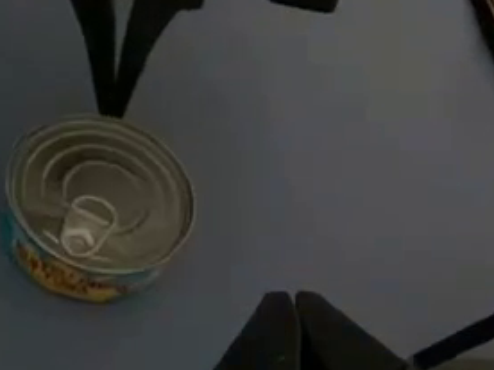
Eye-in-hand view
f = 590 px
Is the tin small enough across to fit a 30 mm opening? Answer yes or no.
No
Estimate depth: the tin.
272 mm
